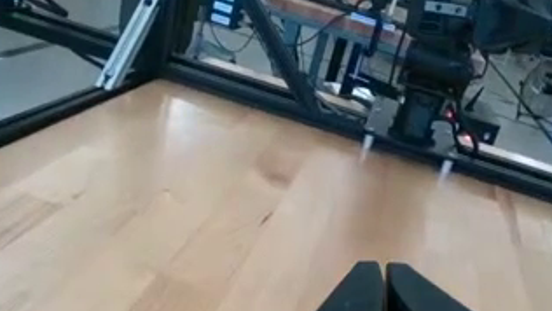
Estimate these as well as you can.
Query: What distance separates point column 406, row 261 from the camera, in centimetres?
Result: About 48.0 centimetres.
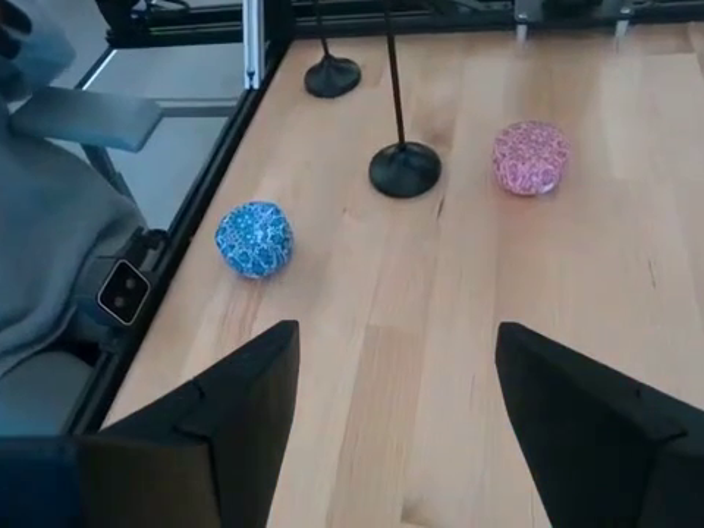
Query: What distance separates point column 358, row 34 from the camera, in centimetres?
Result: About 61.4 centimetres.
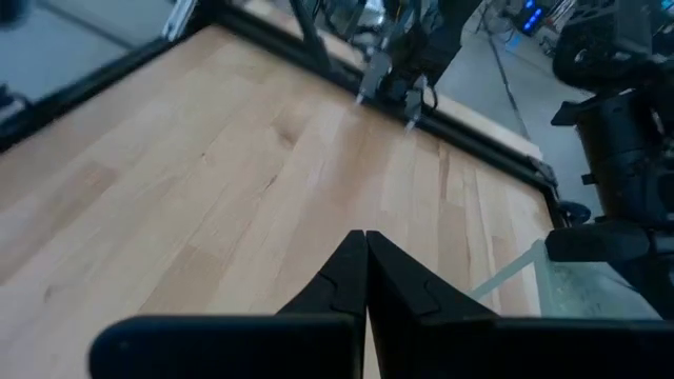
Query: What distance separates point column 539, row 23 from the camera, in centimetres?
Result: About 491.1 centimetres.
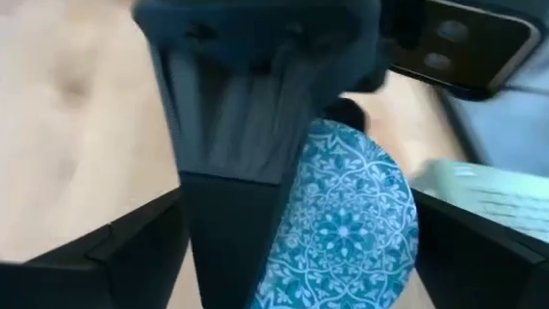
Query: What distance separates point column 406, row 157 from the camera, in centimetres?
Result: About 41.5 centimetres.
